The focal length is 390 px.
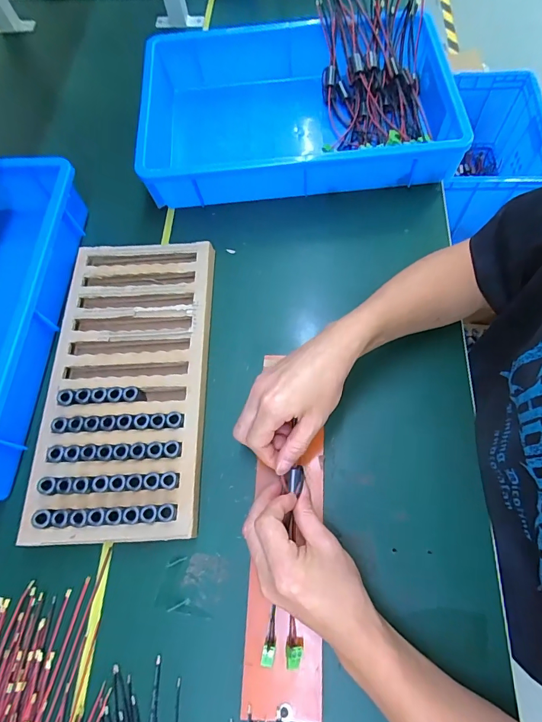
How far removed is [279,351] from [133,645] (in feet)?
1.101

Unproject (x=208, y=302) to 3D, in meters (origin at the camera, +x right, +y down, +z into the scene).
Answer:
(-0.074, -0.073, 0.497)

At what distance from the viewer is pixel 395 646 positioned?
30.8cm

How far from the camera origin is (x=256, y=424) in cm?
35.8

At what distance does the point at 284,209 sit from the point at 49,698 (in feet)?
1.990

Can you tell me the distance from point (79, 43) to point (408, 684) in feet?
3.430

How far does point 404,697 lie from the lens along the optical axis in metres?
0.284

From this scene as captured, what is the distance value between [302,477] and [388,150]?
0.412 m

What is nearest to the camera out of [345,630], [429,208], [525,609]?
[345,630]

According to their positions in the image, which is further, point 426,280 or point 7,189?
point 7,189

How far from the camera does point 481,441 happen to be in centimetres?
40.9

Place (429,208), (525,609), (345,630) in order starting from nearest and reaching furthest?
(345,630)
(525,609)
(429,208)

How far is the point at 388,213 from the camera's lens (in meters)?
0.550

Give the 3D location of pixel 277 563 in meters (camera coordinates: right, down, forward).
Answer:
(0.008, 0.164, 0.311)

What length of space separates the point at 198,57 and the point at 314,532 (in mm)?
699

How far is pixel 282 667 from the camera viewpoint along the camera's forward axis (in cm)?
35.2

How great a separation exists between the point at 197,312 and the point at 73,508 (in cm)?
25.0

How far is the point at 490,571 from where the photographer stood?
37.1 cm

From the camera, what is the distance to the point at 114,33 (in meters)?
0.731

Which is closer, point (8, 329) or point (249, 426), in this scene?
point (249, 426)

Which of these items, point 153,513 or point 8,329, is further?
point 8,329

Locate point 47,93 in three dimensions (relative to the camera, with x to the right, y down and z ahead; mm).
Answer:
(-394, -479, 739)

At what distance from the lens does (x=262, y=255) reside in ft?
1.771
